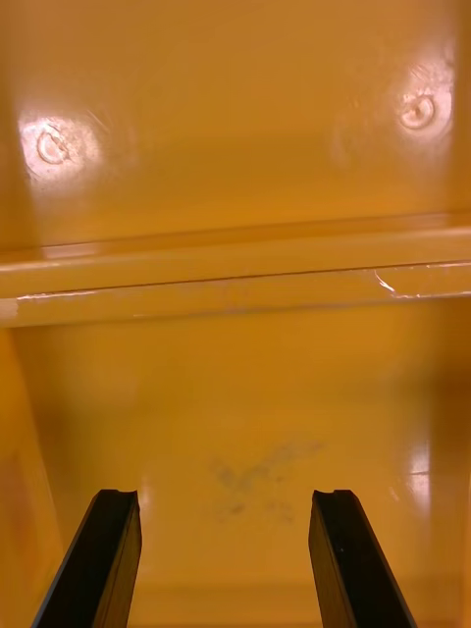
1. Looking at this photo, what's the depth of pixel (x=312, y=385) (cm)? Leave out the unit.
25.3
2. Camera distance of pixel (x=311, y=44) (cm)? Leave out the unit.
20.7
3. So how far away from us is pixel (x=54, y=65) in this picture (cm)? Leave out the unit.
21.5
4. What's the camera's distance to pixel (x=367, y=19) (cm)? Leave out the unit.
20.3
